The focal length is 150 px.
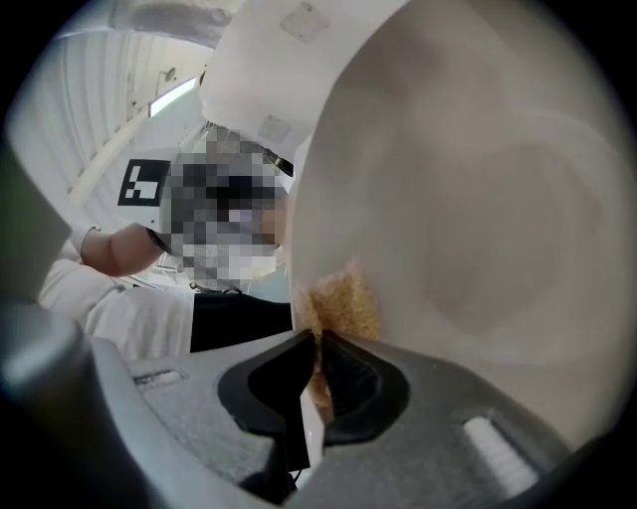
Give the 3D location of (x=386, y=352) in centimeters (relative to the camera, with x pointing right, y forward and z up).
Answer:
(3.5, 6.8, -5.3)

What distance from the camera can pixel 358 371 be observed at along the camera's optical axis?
0.064 meters

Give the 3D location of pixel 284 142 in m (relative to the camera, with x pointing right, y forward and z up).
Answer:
(-0.081, 0.288, 0.250)

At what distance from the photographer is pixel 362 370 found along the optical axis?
0.200 ft

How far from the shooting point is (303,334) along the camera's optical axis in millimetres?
99

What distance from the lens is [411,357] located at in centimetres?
5.8

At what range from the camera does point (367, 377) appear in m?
0.056

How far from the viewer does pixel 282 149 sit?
305 millimetres

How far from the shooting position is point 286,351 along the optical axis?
2.83 inches

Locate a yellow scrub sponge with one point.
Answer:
(338,304)

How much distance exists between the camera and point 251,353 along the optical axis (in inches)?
2.49

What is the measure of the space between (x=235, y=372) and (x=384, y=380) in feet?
0.195
